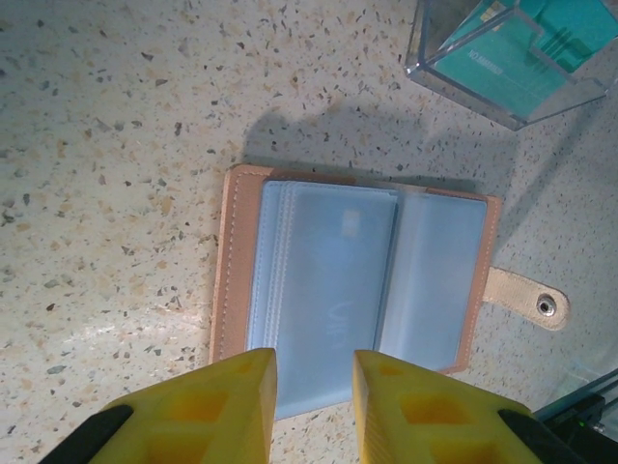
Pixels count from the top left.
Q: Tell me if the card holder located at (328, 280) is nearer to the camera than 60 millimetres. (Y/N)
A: N
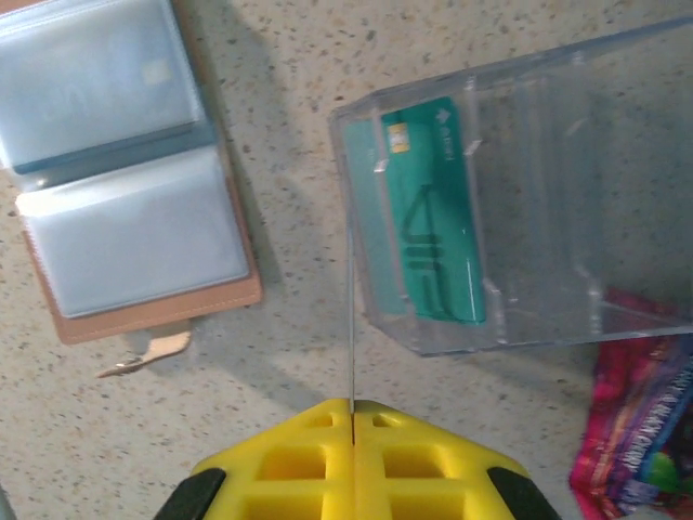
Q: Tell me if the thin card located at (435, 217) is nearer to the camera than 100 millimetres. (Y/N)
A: N
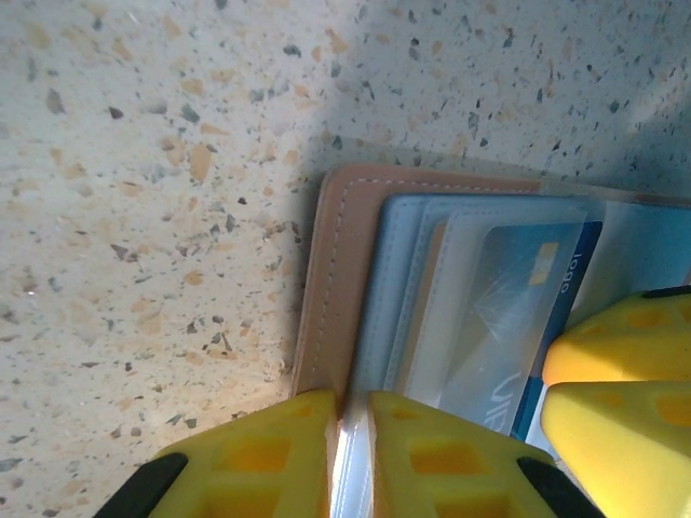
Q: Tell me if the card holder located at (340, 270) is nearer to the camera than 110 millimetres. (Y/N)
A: Y
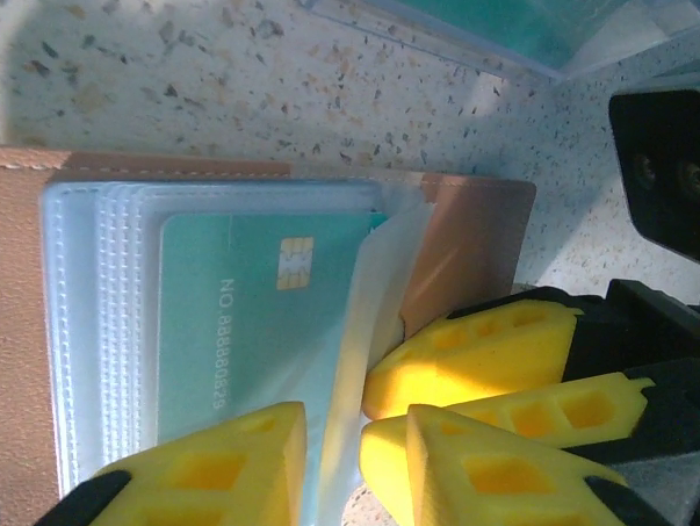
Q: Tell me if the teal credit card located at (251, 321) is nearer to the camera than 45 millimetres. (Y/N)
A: N
